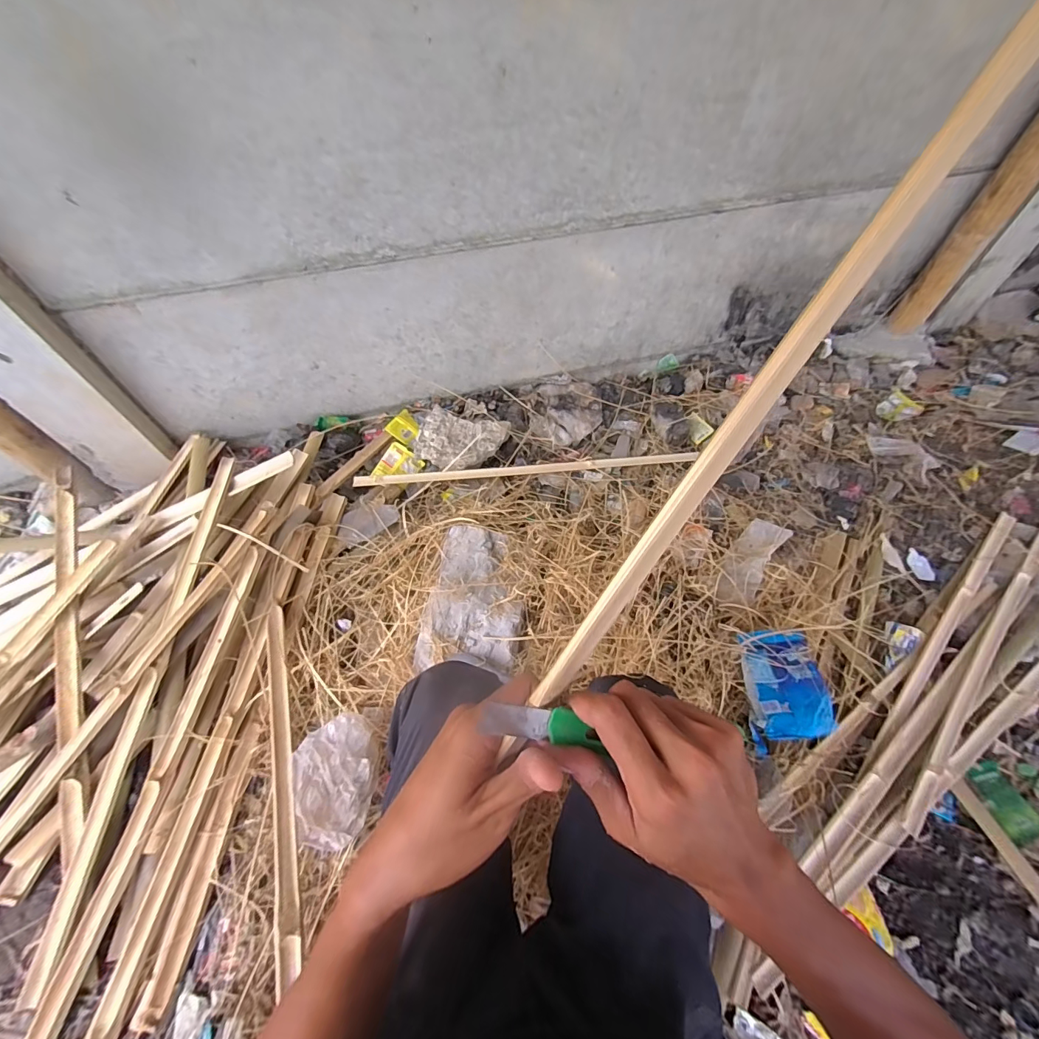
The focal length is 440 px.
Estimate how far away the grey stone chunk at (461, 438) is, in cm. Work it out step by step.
Opposite edges: (416, 437), (508, 437)
Actual size: about 24.0 cm
Size in pixels = 508 - 416 = 92 px
Distance from the camera = focal length * actual size / size in pixels = 440 * 24.0 / 92 = 114.8 cm
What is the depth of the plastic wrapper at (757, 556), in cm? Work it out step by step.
Opposite edges: (771, 522), (723, 603)
Actual size: about 21.0 cm
Size in pixels = sqrt((771 - 723)^2 + (603 - 522)^2) = 94 px
Distance from the camera = focal length * actual size / size in pixels = 440 * 21.0 / 94 = 98.3 cm
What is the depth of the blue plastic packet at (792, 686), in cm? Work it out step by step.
Opposite edges: (749, 632), (767, 754)
Actual size: about 22.6 cm
Size in pixels = sqrt((767 - 749)^2 + (754 - 632)^2) = 123 px
Distance from the camera = focal length * actual size / size in pixels = 440 * 22.6 / 123 = 80.8 cm
